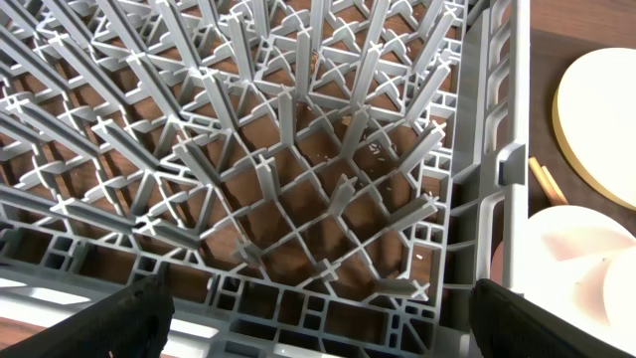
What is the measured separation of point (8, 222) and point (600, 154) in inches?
20.40

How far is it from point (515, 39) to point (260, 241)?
0.834 ft

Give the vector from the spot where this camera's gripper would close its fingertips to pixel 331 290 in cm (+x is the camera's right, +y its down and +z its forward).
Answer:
(1.0, 5.4, 15.9)

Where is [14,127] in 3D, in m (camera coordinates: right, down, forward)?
(-0.243, -0.041, 0.254)

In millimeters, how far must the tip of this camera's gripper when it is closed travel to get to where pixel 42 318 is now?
157

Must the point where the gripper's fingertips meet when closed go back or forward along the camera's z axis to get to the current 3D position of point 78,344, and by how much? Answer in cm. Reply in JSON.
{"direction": "back", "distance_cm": 3.3}

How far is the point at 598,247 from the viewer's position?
0.795 ft

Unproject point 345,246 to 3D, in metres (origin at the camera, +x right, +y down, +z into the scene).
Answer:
(0.021, 0.056, 0.274)

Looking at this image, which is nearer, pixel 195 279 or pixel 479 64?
pixel 195 279

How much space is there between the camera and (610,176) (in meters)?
0.294

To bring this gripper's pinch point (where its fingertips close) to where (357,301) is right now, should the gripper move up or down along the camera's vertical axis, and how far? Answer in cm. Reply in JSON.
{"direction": "down", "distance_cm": 6.3}

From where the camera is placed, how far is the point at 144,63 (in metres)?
0.223

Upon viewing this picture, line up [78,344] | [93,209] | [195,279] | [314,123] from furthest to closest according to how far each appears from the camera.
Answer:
[314,123], [195,279], [93,209], [78,344]

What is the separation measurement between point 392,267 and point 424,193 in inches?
2.85

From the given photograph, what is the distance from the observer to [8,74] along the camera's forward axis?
29.8 cm

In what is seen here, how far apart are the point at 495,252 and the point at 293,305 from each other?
0.161 m

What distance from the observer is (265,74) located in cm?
31.4

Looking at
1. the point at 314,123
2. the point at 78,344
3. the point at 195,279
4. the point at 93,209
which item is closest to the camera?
the point at 78,344

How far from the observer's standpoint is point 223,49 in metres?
0.316

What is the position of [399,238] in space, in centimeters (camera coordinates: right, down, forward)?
(6.8, 5.0, 27.7)

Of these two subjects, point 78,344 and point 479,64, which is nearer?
point 78,344

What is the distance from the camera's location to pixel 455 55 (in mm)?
336

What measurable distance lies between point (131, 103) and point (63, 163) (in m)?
0.077

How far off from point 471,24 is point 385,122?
0.490ft

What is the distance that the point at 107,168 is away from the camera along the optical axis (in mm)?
283

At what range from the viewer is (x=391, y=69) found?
1.050 feet
